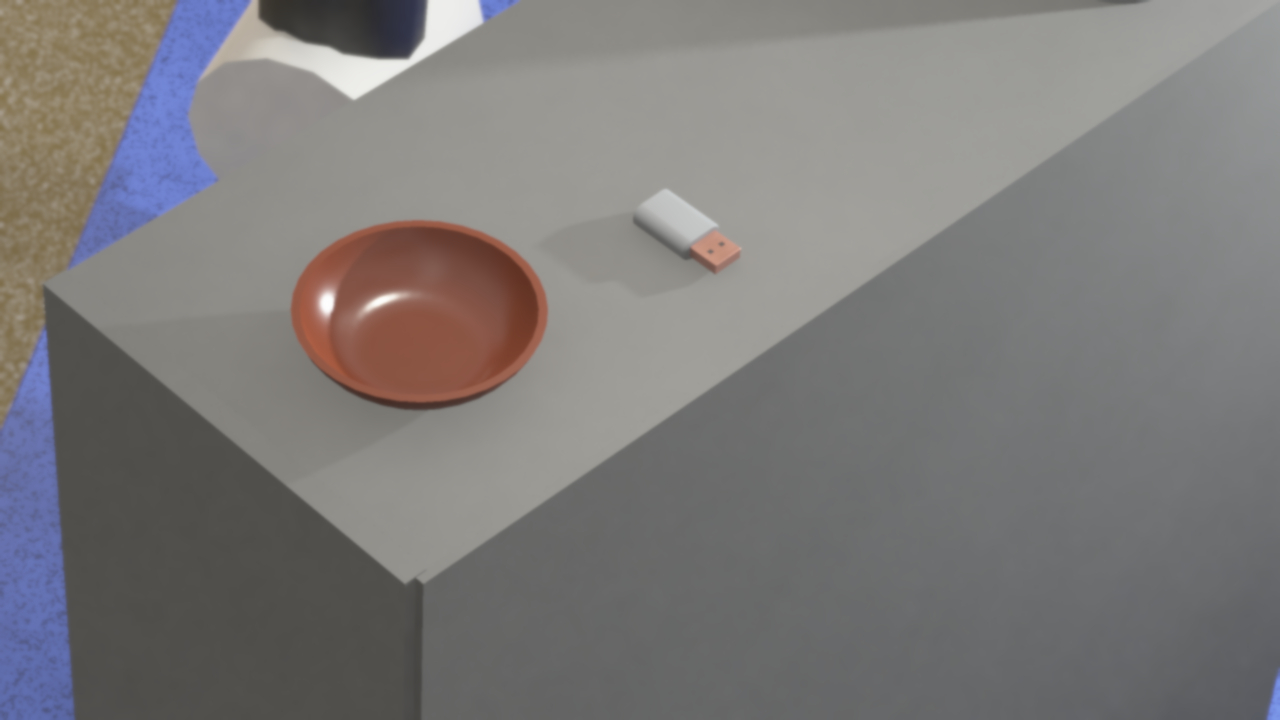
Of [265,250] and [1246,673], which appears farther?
[1246,673]

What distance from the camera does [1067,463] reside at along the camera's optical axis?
1.629 metres

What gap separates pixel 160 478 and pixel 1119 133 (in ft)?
1.165

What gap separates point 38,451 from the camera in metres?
2.142

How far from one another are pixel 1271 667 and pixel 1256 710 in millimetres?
26

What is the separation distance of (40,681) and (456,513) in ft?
2.400

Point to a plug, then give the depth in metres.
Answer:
(685,231), 1.431 metres

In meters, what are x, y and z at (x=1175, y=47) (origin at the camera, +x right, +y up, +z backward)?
(0.188, 0.110, -1.521)

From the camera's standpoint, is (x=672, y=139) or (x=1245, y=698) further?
(x=1245, y=698)

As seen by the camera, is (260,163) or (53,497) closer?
(260,163)

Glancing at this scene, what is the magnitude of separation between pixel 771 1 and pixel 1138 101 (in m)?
0.134

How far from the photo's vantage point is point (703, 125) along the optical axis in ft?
4.859

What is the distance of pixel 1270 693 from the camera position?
6.322 ft

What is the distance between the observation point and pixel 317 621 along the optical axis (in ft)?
4.547

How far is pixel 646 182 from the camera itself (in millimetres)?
1460

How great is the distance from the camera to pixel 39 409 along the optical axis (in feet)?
7.092

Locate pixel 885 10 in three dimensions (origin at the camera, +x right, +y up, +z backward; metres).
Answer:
(0.086, 0.123, -1.527)

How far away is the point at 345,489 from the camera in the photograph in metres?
1.356
